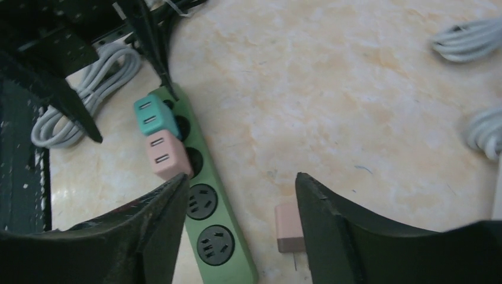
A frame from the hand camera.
With a dark bar growing down from the image's top, would the green power strip at (225, 263) stay uncovered longer than the pink USB plug at (170, 163)? Answer: yes
If the teal USB plug at (155, 119) is the target, which direction of camera turn would worsen the aim, left or right? Answer: right
Would the teal USB plug at (155, 119) be cut away before the middle if you cropped the photo bit by bit from its left side? Answer: yes
With the picture turned half a revolution, where would the pink USB plug at (170, 163) lie relative to the gripper, right or left? Answer: right
When packing items in order from the camera's right side to its left side, would the gripper be packed before the pink USB plug at (170, 163)? Answer: yes
